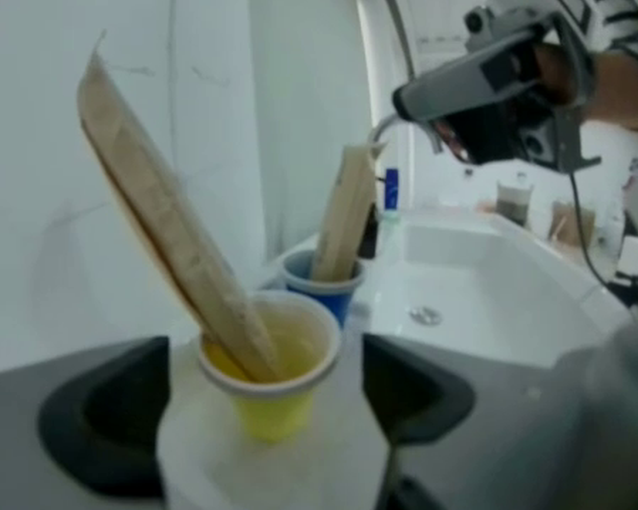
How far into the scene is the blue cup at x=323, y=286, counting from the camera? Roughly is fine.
about 17 centimeters
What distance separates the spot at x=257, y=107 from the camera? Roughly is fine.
about 37 centimeters
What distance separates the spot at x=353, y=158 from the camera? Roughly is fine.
about 20 centimeters
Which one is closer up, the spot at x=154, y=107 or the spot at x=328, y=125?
the spot at x=154, y=107
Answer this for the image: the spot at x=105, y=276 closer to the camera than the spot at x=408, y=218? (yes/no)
yes
